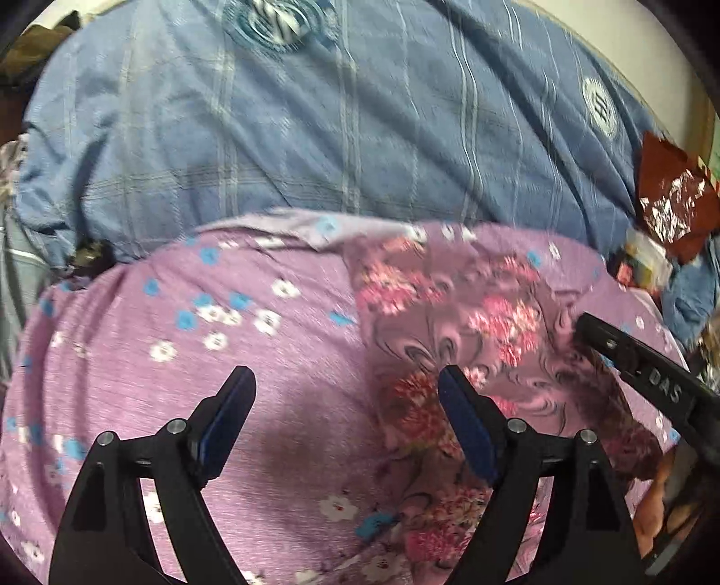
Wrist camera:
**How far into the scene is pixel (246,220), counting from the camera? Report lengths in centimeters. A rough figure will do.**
Somewhere near 26 cm.

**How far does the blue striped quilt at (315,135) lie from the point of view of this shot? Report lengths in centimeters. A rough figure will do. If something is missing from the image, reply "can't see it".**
It's 25 cm away.

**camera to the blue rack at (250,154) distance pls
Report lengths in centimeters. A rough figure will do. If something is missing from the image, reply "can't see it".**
can't see it

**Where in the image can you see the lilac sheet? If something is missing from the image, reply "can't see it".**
(135,360)

